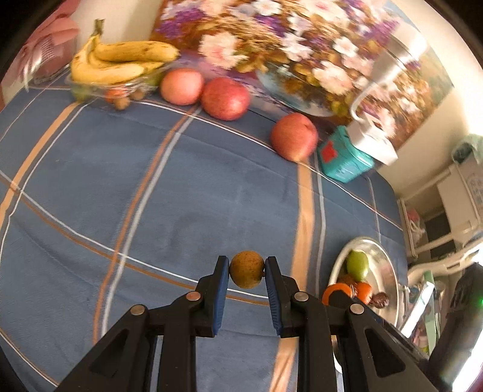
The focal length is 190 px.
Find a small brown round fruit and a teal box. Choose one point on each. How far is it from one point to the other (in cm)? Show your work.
Small brown round fruit: pixel (247, 266), depth: about 11.3 cm
Teal box: pixel (343, 162), depth: about 28.0 cm
Difference across the image: about 20.6 cm
Depth difference = 28.0 - 11.3 = 16.7 cm
Distance = sqrt(difference across the image^2 + depth difference^2) = sqrt(20.6^2 + 16.7^2) = 26.5 cm
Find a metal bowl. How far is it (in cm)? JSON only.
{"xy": [381, 276], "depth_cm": 26.8}
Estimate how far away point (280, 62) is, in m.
0.229
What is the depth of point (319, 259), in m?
0.233
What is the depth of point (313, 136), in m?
0.251
